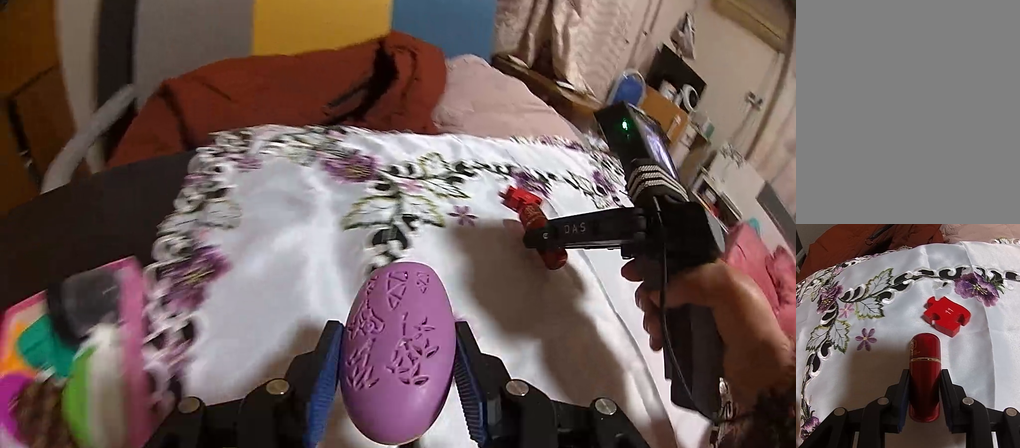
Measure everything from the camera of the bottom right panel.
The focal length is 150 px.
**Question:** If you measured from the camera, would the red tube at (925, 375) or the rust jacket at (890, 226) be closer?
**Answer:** the red tube

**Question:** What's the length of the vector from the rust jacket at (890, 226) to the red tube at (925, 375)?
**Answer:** 49.7 cm

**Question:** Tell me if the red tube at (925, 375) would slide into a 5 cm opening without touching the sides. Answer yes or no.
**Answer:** yes

